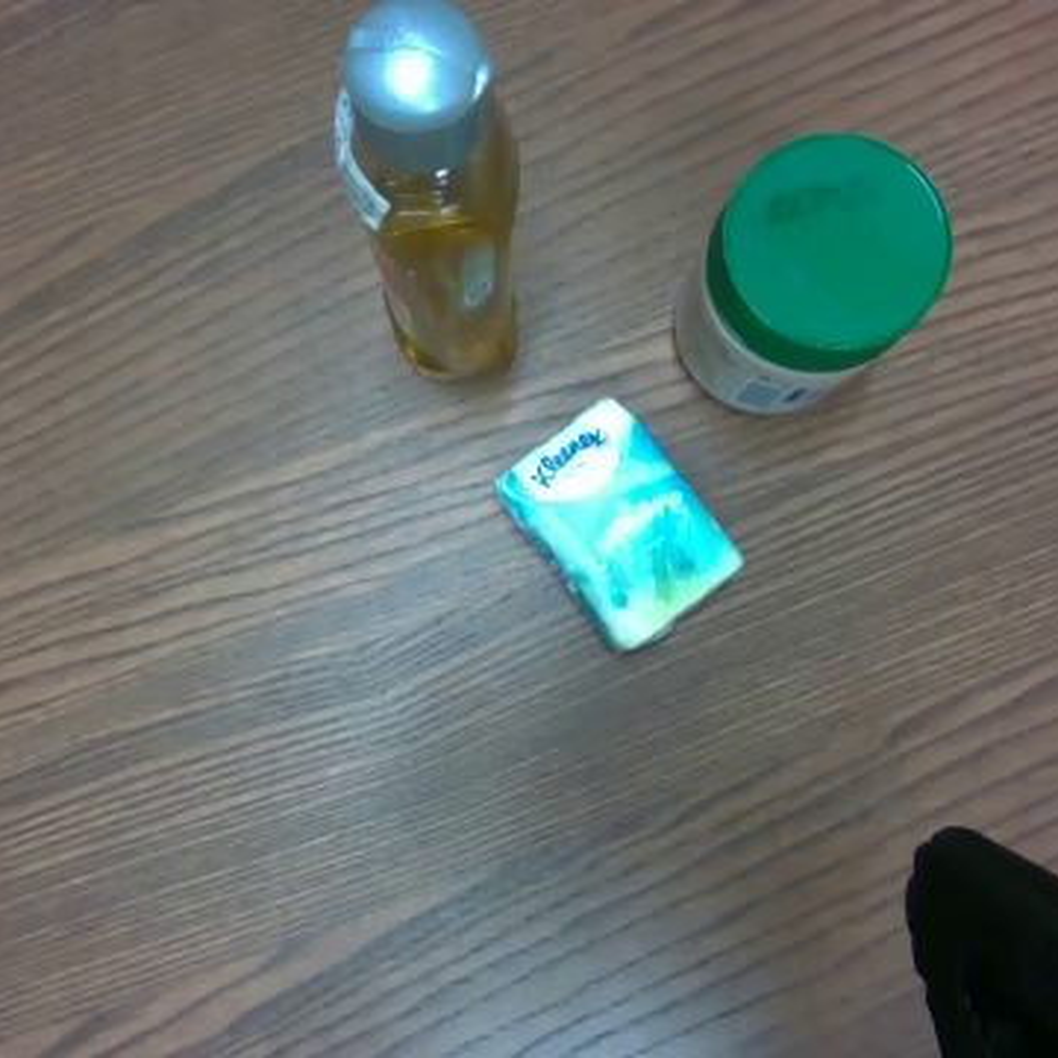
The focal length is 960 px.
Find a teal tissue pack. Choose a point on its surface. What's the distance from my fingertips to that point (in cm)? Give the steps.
Where the fingertips would meet: pixel (455, 876), depth ≈ 9.5 cm
Teal tissue pack: pixel (603, 504), depth ≈ 32.1 cm
Ahead = object depth - fingertip depth = 32.1 - 9.5 = 22.6 cm
Right of the fingertips ≈ 5.0 cm
Down from the fingertips ≈ -4.2 cm
Distance = sqrt(ahead^2 + right^2 + down^2) = sqrt(22.6^2 + 5.0^2 + (-4.2)^2) = 23.5 cm
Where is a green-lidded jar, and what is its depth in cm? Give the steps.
Position in the image: (821, 277)
Edge pixels: (732, 198), (886, 352)
Apparent size = sqrt((886 - 732)^2 + (352 - 198)^2) = 218 px
True size ≈ 6.2 cm
Depth = focal length * true size / apparent size = 960 * 6.2 / 218 = 27.3 cm
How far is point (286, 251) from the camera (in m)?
0.37
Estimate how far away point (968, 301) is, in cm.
35.1
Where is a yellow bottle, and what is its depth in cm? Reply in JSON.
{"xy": [421, 127], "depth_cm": 20.3}
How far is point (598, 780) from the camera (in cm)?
33.9
